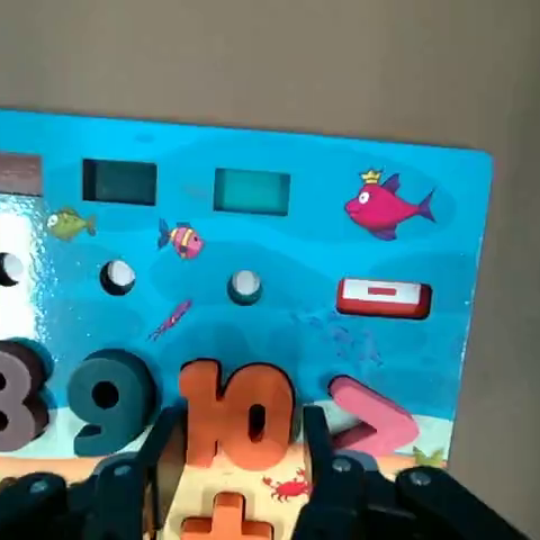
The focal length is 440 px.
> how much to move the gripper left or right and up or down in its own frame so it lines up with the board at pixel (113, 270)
left: 4.8 cm, up: 5.5 cm
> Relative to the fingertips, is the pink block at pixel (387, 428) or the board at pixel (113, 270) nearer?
pink block
